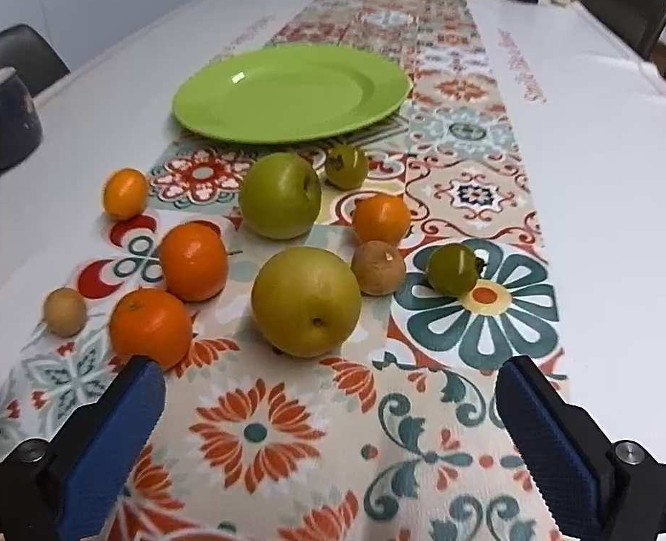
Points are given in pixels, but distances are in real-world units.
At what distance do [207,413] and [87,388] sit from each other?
0.219 feet

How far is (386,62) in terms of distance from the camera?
0.411 meters

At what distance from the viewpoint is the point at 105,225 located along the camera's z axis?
11.07 inches

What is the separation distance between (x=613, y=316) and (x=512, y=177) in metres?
0.135

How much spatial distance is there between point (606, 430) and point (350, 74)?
1.264ft

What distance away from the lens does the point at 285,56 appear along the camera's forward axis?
446 millimetres

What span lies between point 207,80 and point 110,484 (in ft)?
1.364

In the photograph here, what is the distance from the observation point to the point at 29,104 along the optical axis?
344 millimetres

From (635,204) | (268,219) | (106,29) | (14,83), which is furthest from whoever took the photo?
(106,29)

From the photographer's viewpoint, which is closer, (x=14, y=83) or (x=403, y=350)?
(x=403, y=350)

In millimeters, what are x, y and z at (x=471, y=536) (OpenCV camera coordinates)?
(54, 106, 146)

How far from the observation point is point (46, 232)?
0.279 m

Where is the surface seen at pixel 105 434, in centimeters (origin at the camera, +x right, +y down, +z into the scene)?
(-4.6, 3.5, 7.8)

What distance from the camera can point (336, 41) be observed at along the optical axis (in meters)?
0.527

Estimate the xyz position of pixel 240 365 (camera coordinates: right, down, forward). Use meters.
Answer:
(-0.044, 0.046, 0.206)

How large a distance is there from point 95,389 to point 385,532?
0.151 metres

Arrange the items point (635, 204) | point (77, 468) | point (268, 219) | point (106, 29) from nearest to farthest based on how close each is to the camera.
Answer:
1. point (77, 468)
2. point (268, 219)
3. point (635, 204)
4. point (106, 29)

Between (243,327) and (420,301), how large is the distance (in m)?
0.093

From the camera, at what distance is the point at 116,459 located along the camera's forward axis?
82 mm

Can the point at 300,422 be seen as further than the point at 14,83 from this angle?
No

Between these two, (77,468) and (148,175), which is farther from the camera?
(148,175)

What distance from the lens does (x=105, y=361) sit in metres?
0.206

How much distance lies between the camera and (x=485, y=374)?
0.198 m
